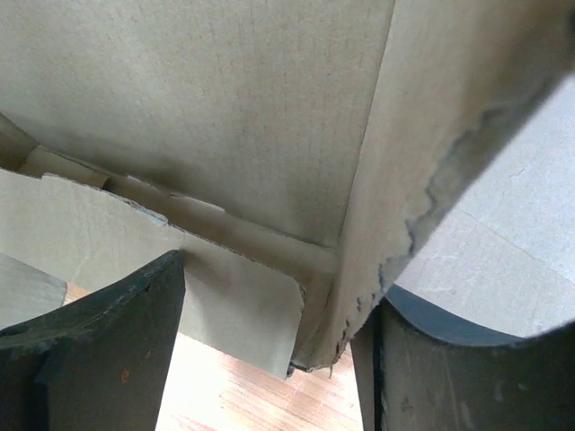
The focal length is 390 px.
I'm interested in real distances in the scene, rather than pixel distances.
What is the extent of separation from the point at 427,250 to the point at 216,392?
12.6cm

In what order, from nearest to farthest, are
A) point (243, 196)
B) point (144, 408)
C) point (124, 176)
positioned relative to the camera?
point (144, 408)
point (243, 196)
point (124, 176)

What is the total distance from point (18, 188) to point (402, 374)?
18.5cm

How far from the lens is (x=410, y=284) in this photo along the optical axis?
7.04 inches

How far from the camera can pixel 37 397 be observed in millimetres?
59

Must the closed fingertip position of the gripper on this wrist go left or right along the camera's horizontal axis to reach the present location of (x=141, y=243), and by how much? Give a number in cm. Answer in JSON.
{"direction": "left", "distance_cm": 5.5}

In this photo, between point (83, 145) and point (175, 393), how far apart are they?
0.136 metres

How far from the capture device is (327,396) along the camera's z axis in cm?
19.1

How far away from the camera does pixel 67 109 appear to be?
6.55 inches

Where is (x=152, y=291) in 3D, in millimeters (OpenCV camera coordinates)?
(-38, 21, 108)

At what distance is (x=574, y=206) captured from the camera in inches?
7.28

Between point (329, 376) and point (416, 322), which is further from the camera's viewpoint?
point (329, 376)

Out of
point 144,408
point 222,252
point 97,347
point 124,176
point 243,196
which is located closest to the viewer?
point 97,347

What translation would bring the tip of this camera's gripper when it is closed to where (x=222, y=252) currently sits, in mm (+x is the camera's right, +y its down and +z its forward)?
(-17, -2, 7)

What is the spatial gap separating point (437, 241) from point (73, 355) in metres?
0.161

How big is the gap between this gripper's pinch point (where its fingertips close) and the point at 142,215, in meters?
0.056

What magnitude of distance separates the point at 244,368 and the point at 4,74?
17.2cm

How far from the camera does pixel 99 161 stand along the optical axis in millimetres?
202

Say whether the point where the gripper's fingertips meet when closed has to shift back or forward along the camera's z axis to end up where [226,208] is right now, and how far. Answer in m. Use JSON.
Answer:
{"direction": "forward", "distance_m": 0.049}

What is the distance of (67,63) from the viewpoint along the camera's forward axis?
137 mm

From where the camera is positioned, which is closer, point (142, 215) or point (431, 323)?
point (431, 323)

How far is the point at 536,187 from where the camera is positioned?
187 mm

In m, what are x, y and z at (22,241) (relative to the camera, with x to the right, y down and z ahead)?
(-0.136, 0.014, 0.192)

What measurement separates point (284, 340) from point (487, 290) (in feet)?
0.313

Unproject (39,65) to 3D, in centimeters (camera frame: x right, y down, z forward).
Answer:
(-9.5, -5.8, 14.3)

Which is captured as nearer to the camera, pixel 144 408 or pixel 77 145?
pixel 144 408

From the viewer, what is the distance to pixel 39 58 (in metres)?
0.140
